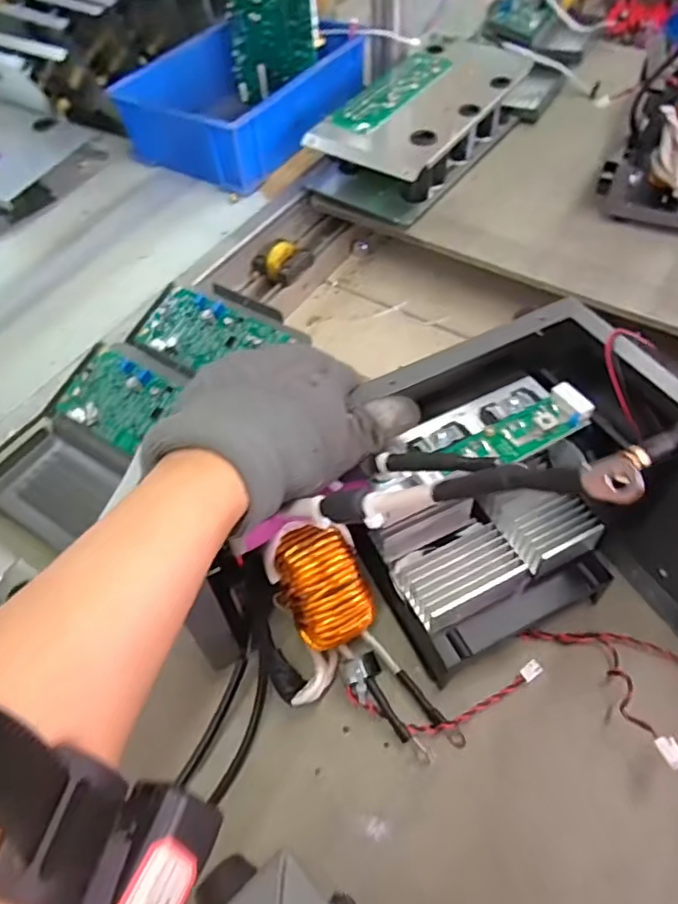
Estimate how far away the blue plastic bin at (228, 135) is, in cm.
76.8
